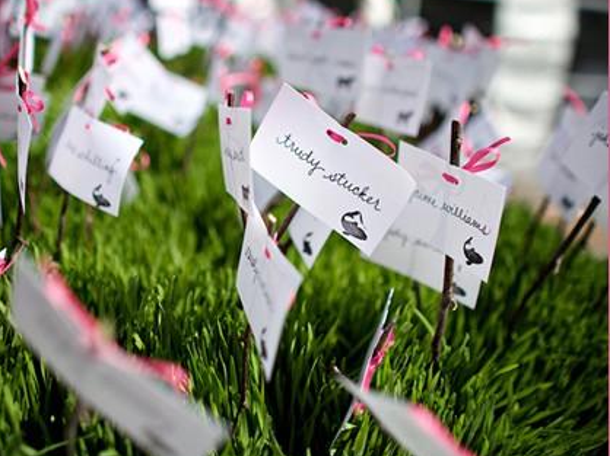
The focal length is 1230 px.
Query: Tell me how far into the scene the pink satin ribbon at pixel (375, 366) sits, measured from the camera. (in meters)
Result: 0.647m
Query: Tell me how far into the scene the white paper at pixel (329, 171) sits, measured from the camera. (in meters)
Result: 0.642m
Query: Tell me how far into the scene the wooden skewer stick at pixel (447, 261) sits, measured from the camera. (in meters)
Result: 0.679m
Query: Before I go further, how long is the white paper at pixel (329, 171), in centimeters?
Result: 8.5cm
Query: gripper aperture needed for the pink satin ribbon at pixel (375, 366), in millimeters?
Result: 5mm
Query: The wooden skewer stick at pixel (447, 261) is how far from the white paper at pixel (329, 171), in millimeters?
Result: 91mm
